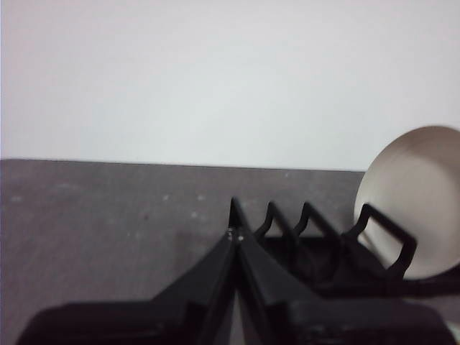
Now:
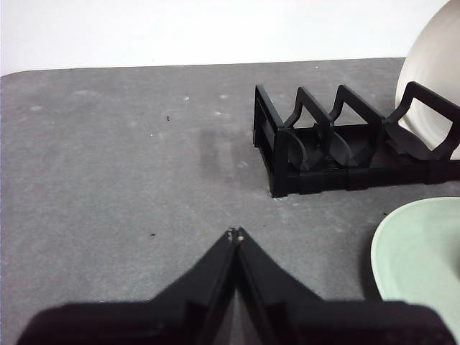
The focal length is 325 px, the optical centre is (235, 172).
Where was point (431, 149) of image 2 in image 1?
[386, 267]
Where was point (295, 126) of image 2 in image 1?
[266, 235]
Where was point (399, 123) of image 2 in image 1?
[359, 238]
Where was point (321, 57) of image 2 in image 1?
[290, 166]
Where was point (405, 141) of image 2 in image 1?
[363, 257]
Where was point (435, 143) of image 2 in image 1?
[390, 262]
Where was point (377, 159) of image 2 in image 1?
[340, 273]
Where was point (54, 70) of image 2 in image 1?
[40, 160]
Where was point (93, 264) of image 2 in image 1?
out of view
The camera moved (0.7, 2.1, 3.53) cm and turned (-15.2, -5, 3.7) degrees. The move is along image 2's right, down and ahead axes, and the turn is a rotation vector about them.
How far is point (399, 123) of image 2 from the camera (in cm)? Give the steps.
Match in image 1: (359, 238)
Lens distortion: small
Corrected for the turn = (359, 238) rotated by (15.2, 5, -3.7) degrees = (392, 142)
Parallax in y = 142 - 123 = 19 px
Pixels from centre = 142 - 172 = -30 px
Depth = (focal length * move down - pixels from centre * move ahead) / parallax = (325 * 2.1 - (-30) * 3.53) / 19 = (682.5 - (-105.9)) / 19 = 788.4 / 19 = 41.5 cm
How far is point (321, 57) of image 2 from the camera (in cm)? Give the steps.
Match in image 1: (290, 166)
Lens distortion: small
Corrected for the turn = (290, 166) rotated by (15.2, 5, -3.7) degrees = (319, 71)
Parallax in y = 71 - 57 = 14 px
Pixels from centre = 71 - 172 = -101 px
Depth = (focal length * move down - pixels from centre * move ahead) / parallax = (325 * 2.1 - (-101) * 3.53) / 14 = (682.5 - (-356.53)) / 14 = 1039.03 / 14 = 74.2 cm
